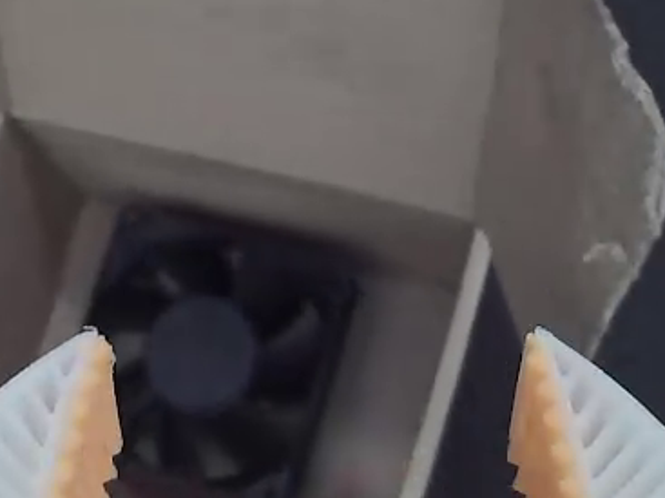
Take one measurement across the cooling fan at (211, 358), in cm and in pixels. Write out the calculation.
Physical size ≈ 10.1 cm
Opposite edges: (186, 486), (238, 229)
Size in pixels = √((238 - 186)² + (486 - 229)²) = 262 px
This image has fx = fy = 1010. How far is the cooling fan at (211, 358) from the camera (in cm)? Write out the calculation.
Distance = focal length × physical size / size in pixels = 1010 × 10.1 / 262 = 38.9 cm
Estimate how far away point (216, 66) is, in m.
0.291
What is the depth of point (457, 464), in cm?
36.9
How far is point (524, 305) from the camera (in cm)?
26.4
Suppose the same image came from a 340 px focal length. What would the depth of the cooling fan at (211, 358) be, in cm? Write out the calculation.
Distance = focal length × physical size / size in pixels = 340 × 10.1 / 262 = 13.1 cm
